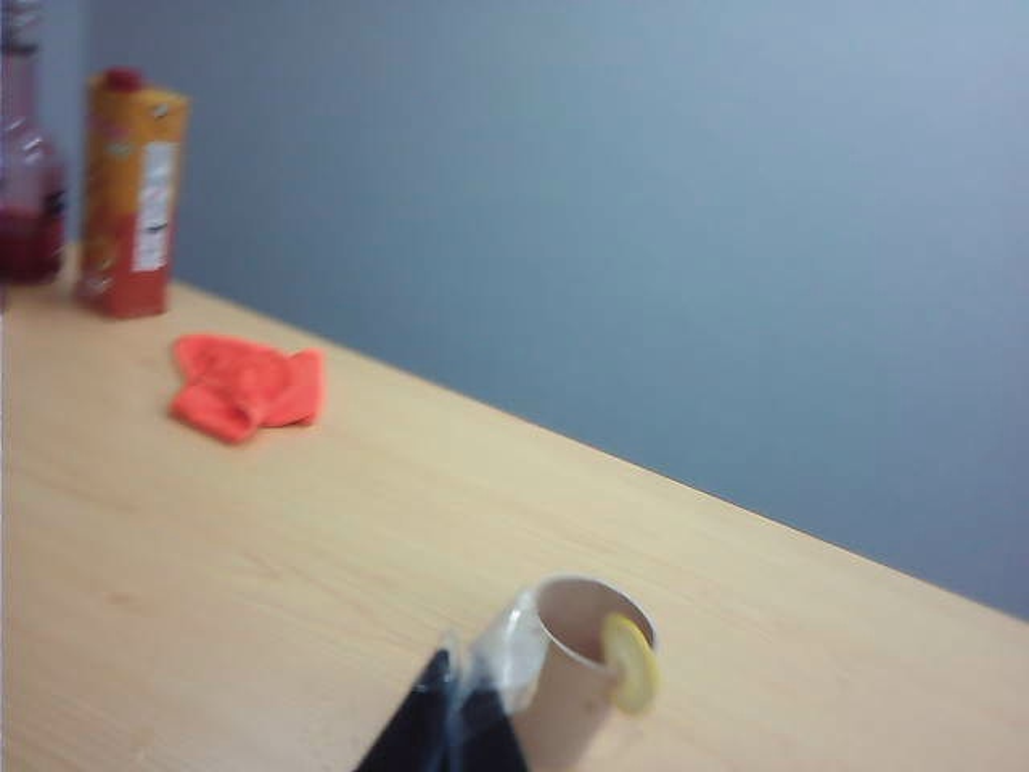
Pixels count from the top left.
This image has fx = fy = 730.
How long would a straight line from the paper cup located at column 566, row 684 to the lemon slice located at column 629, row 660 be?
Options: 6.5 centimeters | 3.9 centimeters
3.9 centimeters
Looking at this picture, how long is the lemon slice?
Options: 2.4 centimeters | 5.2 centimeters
5.2 centimeters
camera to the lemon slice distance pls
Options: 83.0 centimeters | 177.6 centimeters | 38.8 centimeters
38.8 centimeters
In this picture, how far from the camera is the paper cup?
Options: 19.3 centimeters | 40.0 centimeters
40.0 centimeters
